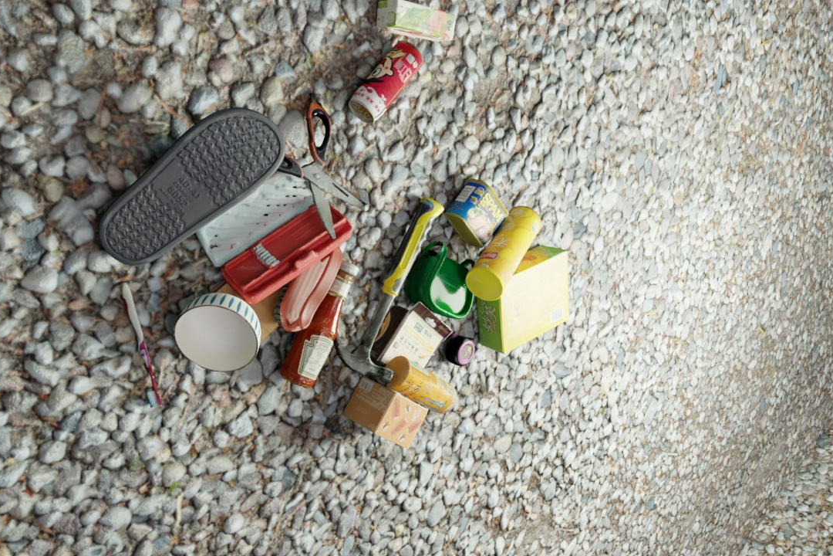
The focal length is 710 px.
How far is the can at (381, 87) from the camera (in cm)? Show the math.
Opposite edges: (414, 47), (357, 117)
Actual size parallel to the image plane ≈ 14.0 cm
Size in the image = √((414 - 357)² + (117 - 47)²) = 90 px
Distance = focal length × actual size / size in the image = 710 × 14.0 / 90 = 110.4 cm
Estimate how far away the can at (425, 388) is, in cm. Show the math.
Opposite edges: (385, 366), (454, 403)
Actual size parallel to the image plane ≈ 13.6 cm
Size in the image = √((454 - 385)² + (403 - 366)²) = 78 px
Distance = focal length × actual size / size in the image = 710 × 13.6 / 78 = 123.8 cm
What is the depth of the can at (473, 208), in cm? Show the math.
Opposite edges: (492, 188), (459, 235)
Actual size parallel to the image plane ≈ 10.5 cm
Size in the image = √((492 - 459)² + (235 - 188)²) = 57 px
Distance = focal length × actual size / size in the image = 710 × 10.5 / 57 = 130.8 cm
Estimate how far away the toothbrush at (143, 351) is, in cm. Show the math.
Opposite edges: (124, 282), (155, 407)
Actual size parallel to the image plane ≈ 17.4 cm
Size in the image = √((155 - 124)² + (407 - 282)²) = 129 px
Distance = focal length × actual size / size in the image = 710 × 17.4 / 129 = 95.8 cm
